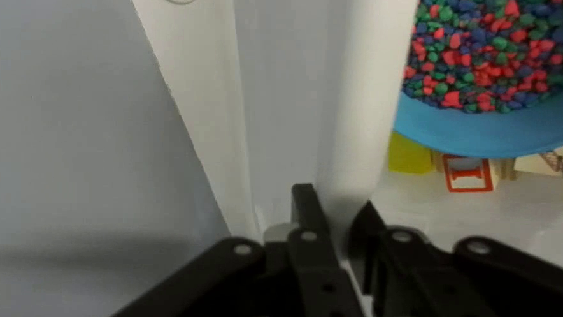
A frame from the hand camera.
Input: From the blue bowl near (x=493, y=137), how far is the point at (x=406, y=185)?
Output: Straight line: 11.0 cm.
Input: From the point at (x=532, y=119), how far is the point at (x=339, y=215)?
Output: Straight line: 20.8 cm.
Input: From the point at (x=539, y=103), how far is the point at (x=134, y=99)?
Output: Straight line: 33.9 cm.
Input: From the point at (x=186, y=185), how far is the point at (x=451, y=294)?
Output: Straight line: 42.3 cm.
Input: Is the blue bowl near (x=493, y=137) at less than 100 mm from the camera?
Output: no
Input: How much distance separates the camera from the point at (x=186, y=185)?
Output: It's about 49.8 cm away.
